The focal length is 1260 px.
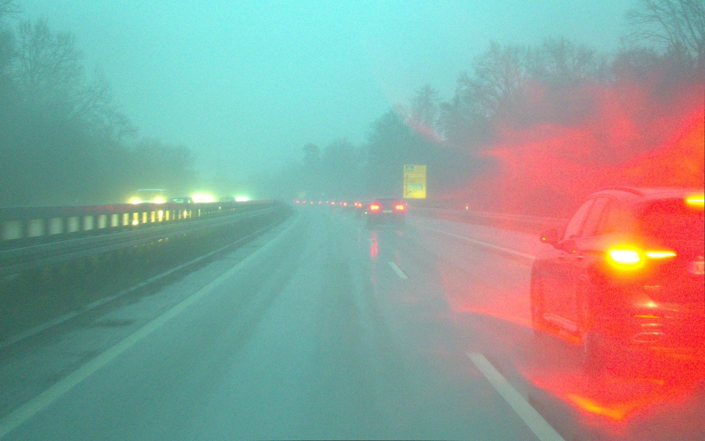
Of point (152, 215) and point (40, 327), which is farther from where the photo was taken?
point (152, 215)

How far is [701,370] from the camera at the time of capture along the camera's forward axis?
8.89 meters

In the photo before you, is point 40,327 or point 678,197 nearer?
point 678,197

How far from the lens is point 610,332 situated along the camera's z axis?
8.94 metres

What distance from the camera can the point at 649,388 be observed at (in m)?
9.24

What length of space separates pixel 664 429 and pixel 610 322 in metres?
0.90

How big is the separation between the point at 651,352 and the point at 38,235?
10.9m

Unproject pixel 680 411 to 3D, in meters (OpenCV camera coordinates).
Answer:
(2.32, 1.36, 8.84)

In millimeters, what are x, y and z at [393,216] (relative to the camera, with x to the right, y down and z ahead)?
(2139, 21, 62614)

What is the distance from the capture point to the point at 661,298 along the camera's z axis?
8.98m

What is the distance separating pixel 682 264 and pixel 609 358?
0.85 metres

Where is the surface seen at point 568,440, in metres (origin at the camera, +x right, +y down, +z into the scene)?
(1.39, 1.41, 7.98)

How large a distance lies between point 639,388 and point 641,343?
1.16 feet

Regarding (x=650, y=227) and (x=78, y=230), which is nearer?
(x=650, y=227)

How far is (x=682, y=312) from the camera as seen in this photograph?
8.86m

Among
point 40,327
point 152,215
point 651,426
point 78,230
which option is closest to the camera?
point 651,426

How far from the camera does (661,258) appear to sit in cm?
906

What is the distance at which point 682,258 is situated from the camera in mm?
9013

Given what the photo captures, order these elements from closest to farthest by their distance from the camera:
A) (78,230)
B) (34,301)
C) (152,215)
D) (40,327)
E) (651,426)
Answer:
1. (651,426)
2. (40,327)
3. (34,301)
4. (78,230)
5. (152,215)

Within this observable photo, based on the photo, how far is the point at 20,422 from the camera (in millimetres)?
8507

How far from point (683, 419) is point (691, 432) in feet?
0.33

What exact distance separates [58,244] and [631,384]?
11811 millimetres

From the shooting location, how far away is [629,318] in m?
8.96
